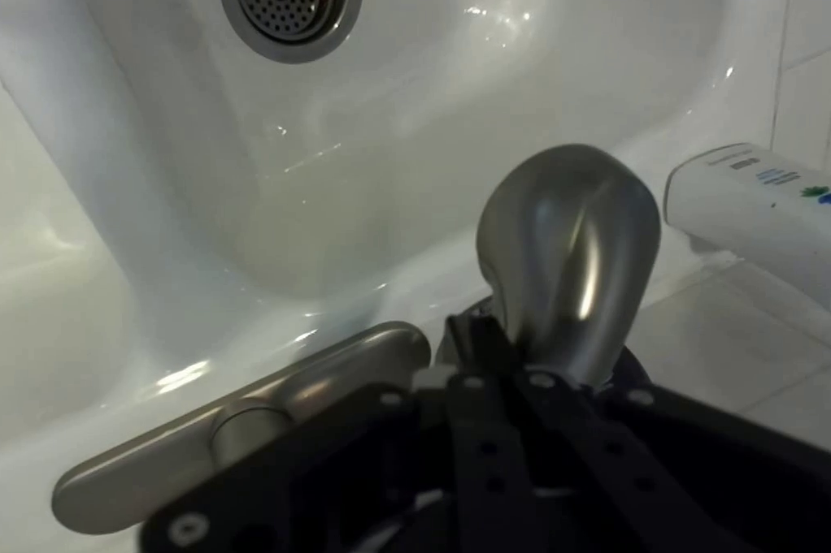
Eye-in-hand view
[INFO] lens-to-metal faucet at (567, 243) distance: 15.4 cm
